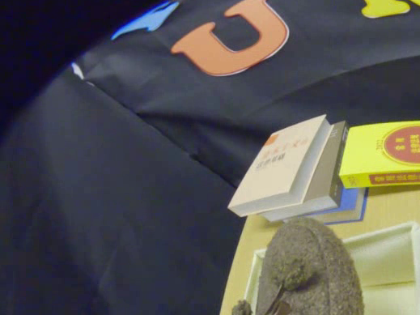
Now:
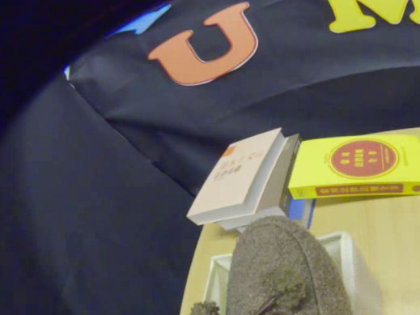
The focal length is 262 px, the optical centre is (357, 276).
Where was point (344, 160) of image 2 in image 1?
[399, 146]
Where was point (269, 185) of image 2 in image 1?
[316, 173]
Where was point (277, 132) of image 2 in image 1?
[321, 119]
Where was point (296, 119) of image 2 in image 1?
[339, 107]
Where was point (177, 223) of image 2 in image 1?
[218, 215]
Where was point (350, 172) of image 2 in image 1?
[407, 158]
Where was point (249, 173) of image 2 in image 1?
[295, 161]
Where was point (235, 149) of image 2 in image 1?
[277, 137]
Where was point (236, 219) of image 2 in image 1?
[282, 209]
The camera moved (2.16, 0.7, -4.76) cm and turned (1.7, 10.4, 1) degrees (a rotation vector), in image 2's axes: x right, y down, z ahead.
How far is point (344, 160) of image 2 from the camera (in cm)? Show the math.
Match in image 1: (399, 146)
Lens distortion: too large to triangulate
Depth ≈ 48.0 cm
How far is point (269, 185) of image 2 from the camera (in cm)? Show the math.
Match in image 1: (316, 173)
Lens distortion: too large to triangulate
Depth ≈ 47.7 cm
